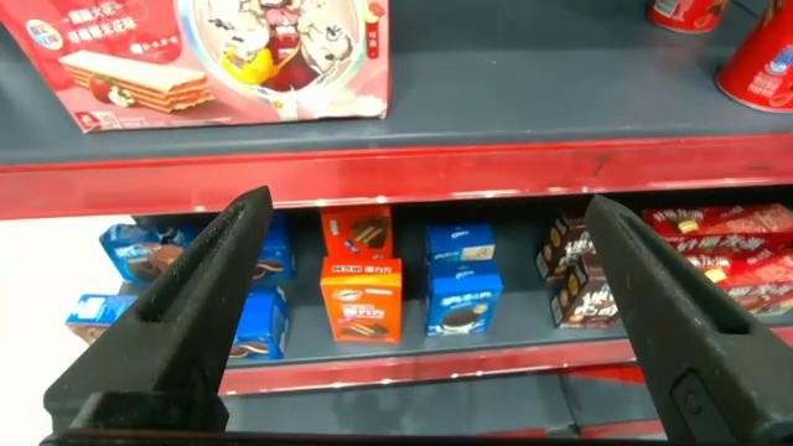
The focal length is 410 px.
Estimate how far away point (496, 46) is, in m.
0.38
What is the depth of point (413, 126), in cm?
29.3
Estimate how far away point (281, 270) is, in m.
0.64
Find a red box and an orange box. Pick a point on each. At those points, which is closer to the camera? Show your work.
Red box: pixel (150, 63), depth ≈ 24.6 cm
Orange box: pixel (362, 284), depth ≈ 48.5 cm
Comparison: 24.6 < 48.5
Closer to the camera: red box
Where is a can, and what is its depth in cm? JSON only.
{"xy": [756, 76], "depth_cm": 31.4}
